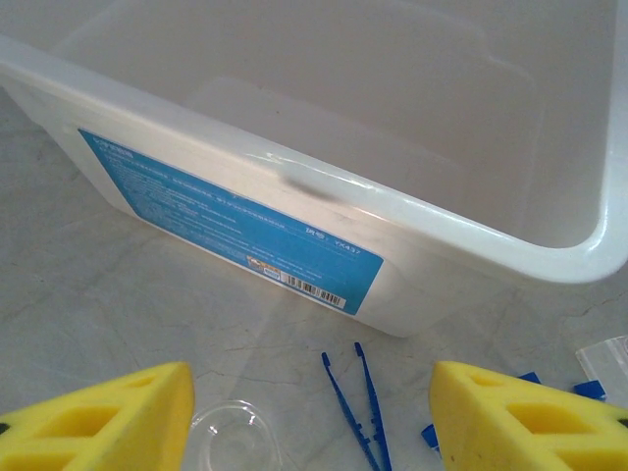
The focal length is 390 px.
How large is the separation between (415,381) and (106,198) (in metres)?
0.267

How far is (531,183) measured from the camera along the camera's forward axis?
0.703 feet

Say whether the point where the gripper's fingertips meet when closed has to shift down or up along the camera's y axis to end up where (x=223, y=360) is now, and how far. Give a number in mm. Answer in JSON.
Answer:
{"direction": "down", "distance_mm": 50}

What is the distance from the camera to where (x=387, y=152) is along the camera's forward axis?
368 millimetres

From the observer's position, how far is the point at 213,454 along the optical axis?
237 millimetres

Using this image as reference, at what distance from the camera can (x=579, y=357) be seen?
281 mm

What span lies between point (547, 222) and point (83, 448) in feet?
0.602

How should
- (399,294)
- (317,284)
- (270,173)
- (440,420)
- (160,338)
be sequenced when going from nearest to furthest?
1. (440,420)
2. (270,173)
3. (399,294)
4. (317,284)
5. (160,338)

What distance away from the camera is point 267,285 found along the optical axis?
11.63 inches

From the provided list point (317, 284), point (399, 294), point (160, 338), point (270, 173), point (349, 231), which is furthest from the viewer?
point (160, 338)

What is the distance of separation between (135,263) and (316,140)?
195 mm

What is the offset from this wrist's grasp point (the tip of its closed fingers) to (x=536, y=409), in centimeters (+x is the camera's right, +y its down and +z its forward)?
(4.1, -0.3, -2.3)

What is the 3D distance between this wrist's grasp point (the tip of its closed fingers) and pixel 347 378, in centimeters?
18.4

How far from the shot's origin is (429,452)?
0.244 metres

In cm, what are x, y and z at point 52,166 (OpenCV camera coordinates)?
(-22.7, -6.2, 33.8)

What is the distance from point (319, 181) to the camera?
0.135m

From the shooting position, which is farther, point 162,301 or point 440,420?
point 162,301

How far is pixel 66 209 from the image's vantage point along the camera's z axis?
0.317m

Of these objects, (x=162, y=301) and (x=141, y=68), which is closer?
(x=162, y=301)

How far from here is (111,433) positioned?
6.0cm

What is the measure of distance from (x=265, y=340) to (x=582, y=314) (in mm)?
247

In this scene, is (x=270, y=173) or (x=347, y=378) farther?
(x=347, y=378)

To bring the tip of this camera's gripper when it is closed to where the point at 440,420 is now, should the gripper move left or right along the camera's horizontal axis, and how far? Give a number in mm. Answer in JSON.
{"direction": "right", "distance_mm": 29}

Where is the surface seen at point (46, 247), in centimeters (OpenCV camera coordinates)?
(-20.5, 0.9, 29.9)

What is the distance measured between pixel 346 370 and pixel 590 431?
0.215 metres

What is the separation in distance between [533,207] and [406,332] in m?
0.112

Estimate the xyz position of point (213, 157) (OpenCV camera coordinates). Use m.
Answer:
(-0.036, -0.030, 0.147)
